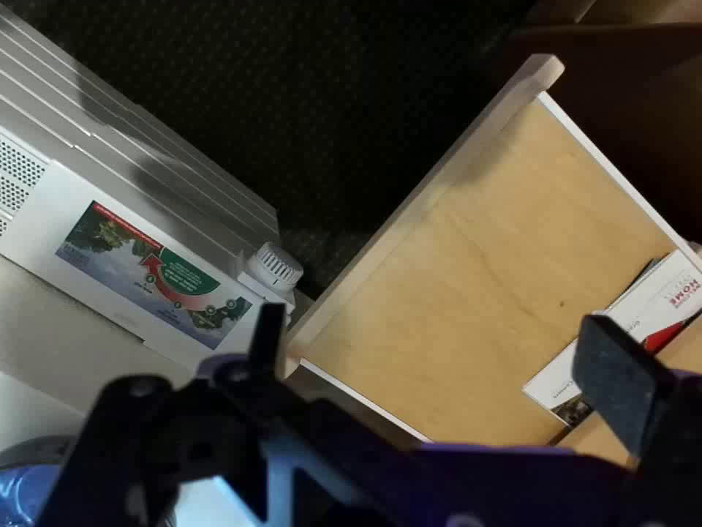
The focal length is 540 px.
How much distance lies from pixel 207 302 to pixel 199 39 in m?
0.70

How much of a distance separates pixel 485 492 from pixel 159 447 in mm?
58

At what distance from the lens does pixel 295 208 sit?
123.2 centimetres

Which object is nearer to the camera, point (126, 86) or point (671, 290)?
point (671, 290)

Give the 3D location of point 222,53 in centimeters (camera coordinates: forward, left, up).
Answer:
(110.5, 26.5, 43.4)

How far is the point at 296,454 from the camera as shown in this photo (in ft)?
0.29

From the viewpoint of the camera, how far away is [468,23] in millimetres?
1146

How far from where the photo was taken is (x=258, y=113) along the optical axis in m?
1.16

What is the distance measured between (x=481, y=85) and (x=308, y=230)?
50.4cm

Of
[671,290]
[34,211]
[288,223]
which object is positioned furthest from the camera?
[288,223]

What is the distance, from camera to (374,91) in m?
1.17

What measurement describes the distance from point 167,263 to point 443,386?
33.9cm

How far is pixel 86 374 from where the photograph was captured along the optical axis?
49.2 cm

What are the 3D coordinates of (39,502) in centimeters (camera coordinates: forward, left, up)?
(45.3, 26.6, -20.4)

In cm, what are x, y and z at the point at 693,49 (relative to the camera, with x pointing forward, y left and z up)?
(59.9, -37.7, 23.5)

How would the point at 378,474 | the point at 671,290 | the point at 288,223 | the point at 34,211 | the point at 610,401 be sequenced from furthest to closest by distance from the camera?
the point at 288,223
the point at 671,290
the point at 34,211
the point at 610,401
the point at 378,474

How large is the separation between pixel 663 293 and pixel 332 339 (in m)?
0.36

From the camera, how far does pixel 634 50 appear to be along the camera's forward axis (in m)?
0.70

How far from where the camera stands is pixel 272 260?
637 mm

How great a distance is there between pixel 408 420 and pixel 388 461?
55.7 centimetres

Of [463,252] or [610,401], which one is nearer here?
[610,401]

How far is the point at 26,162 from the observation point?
52.5 cm

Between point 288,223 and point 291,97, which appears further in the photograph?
point 288,223
